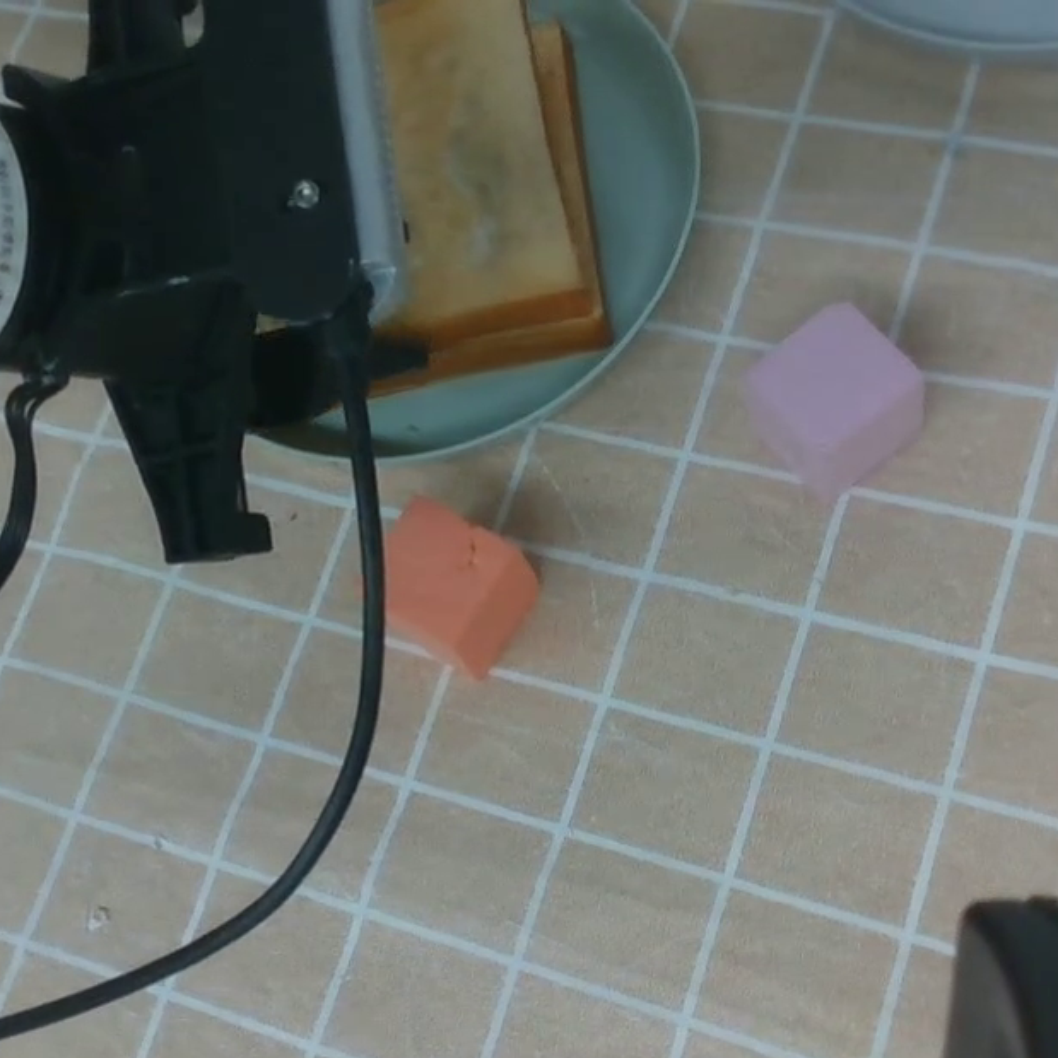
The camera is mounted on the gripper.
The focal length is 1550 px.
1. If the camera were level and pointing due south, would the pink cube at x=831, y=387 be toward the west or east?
west
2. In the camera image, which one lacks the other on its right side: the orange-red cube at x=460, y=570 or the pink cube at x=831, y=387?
the pink cube
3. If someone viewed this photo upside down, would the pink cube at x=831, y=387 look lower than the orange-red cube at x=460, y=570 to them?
yes
